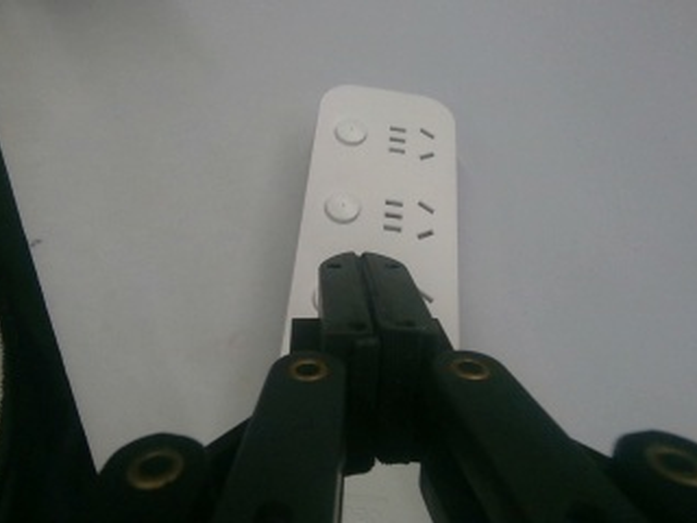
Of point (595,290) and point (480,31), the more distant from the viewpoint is point (480,31).
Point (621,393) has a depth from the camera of 23 cm.
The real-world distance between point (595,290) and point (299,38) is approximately 22 cm.
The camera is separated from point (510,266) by 25 cm.
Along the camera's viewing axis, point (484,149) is 28 cm out.
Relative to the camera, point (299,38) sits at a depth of 30 cm.
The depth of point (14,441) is 21 cm.
